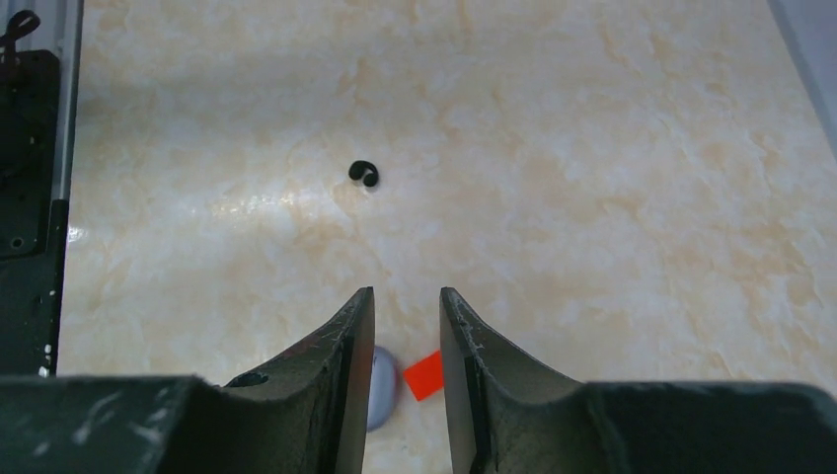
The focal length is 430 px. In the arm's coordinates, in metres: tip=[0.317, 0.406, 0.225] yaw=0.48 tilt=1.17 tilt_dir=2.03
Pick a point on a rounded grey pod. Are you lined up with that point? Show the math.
Rounded grey pod: at (385, 367)
Where the gripper would land if lowered straight down: (397, 340)
Error right in the image ≈ -0.009 m
Error up in the image ≈ -0.021 m
Image right, in the arm's axes = (cos(yaw), sin(yaw)) = (cos(0.48), sin(0.48)) = (0.887, 0.462)
Image up, in the arm's axes = (-sin(yaw), cos(yaw)) = (-0.462, 0.887)
Move = error right × image right + error up × image up = -0.009 × (0.887, 0.462) + (-0.021) × (-0.462, 0.887) = (0.002, -0.023) m
Goal = tip + move = (0.317, 0.406) + (0.002, -0.023) = (0.319, 0.383) m
Distance to move = √(0.002² + (-0.023)²) = 0.023 m
Lined up (within 0.02 m)? 0.023 ≥ 0.02, so no
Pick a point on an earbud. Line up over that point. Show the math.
Earbud: at (361, 170)
Where the gripper would land if lowered straight down: (397, 340)
Error right in the image ≈ -0.034 m
Error up in the image ≈ 0.145 m
Image right, in the arm's axes = (cos(yaw), sin(yaw)) = (cos(0.48), sin(0.48)) = (0.887, 0.462)
Image up, in the arm's axes = (-sin(yaw), cos(yaw)) = (-0.462, 0.887)
Move = error right × image right + error up × image up = -0.034 × (0.887, 0.462) + 0.145 × (-0.462, 0.887) = (-0.097, 0.113) m
Goal = tip + move = (0.317, 0.406) + (-0.097, 0.113) = (0.220, 0.519) m
Distance to move = √((-0.097)² + 0.113²) = 0.149 m
Lined up before moving (within 0.02 m)? 0.149 ≥ 0.02, so no
